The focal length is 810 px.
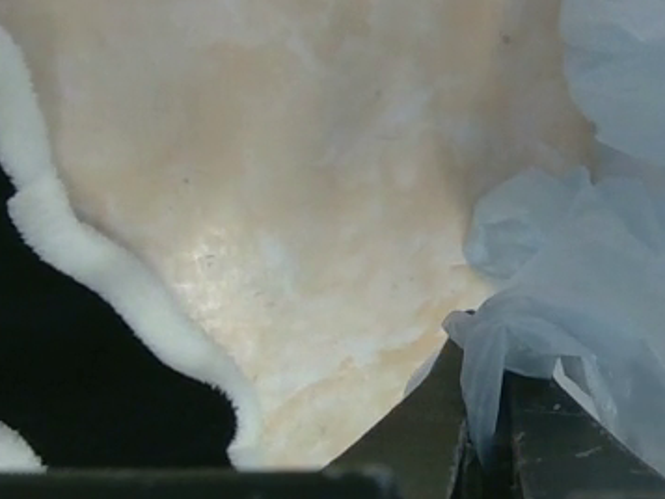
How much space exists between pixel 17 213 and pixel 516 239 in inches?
7.16

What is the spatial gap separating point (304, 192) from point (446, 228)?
0.067 meters

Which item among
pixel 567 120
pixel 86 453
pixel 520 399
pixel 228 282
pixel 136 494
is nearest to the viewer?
pixel 136 494

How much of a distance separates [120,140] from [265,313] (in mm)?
75

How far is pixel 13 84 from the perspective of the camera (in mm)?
193

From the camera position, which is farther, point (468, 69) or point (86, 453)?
point (468, 69)

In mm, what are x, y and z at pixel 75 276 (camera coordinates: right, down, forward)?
(-66, 7, 231)

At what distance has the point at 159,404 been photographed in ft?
0.805

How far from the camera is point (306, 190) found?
0.276 m

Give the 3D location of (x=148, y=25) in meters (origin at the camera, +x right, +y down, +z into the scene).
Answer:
(-0.050, -0.063, 0.235)

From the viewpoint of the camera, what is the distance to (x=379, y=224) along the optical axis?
296 mm

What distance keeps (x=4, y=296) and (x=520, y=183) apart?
0.639 ft

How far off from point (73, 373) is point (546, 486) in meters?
0.179

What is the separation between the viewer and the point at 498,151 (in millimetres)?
320

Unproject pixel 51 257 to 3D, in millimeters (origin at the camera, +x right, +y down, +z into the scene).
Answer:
(-71, 2, 227)

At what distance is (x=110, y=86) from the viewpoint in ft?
0.769

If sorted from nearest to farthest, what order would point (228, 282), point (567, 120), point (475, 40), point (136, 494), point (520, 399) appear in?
1. point (136, 494)
2. point (520, 399)
3. point (228, 282)
4. point (475, 40)
5. point (567, 120)

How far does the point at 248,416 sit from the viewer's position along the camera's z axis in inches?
10.61

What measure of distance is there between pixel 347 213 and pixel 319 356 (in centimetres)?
5.3

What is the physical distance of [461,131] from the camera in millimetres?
306

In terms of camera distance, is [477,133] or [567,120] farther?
[567,120]

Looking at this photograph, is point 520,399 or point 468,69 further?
point 468,69

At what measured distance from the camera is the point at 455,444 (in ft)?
0.287
